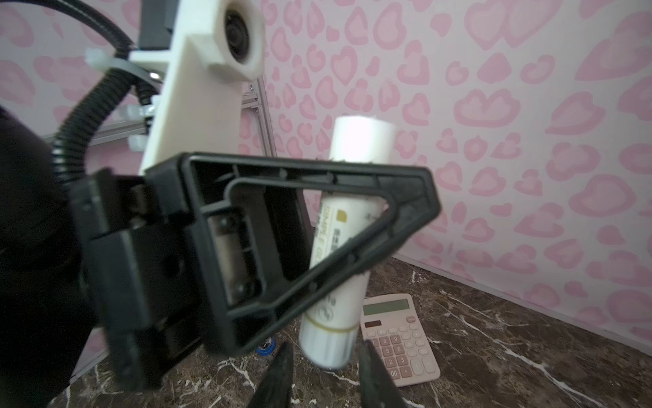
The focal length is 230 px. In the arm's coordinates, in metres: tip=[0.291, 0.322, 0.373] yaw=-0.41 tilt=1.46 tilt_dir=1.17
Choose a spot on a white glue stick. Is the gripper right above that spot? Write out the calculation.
White glue stick: pixel (347, 148)
Going straight down, the gripper lands at: (321, 335)
Error right in the image ~ 0.017 m
Error up in the image ~ 0.027 m
Image right, in the arm's axes = (cos(yaw), sin(yaw)) = (cos(-0.41), sin(-0.41)) = (0.917, -0.399)
Image up, in the arm's axes = (-sin(yaw), cos(yaw)) = (0.399, 0.917)
Move = error right * image right + error up * image up = 0.017 * (0.917, -0.399) + 0.027 * (0.399, 0.917) = (0.026, 0.018) m
New position = tip + move = (0.291, 0.322) + (0.026, 0.018) = (0.317, 0.340) m
Distance to move = sqrt(0.026**2 + 0.018**2) = 0.032 m
Lined up (within 0.02 m)? 0.032 >= 0.02, so no
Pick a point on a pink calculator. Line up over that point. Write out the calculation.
Pink calculator: pixel (398, 339)
Going straight down, the gripper lands at: (321, 335)
Error right in the image ~ 0.110 m
Error up in the image ~ 0.180 m
Image right, in the arm's axes = (cos(yaw), sin(yaw)) = (cos(-0.41), sin(-0.41)) = (0.917, -0.399)
Image up, in the arm's axes = (-sin(yaw), cos(yaw)) = (0.399, 0.917)
Move = error right * image right + error up * image up = 0.110 * (0.917, -0.399) + 0.180 * (0.399, 0.917) = (0.173, 0.121) m
New position = tip + move = (0.291, 0.322) + (0.173, 0.121) = (0.464, 0.443) m
Distance to move = sqrt(0.173**2 + 0.121**2) = 0.211 m
Lined up before moving (within 0.02 m)? 0.211 >= 0.02, so no
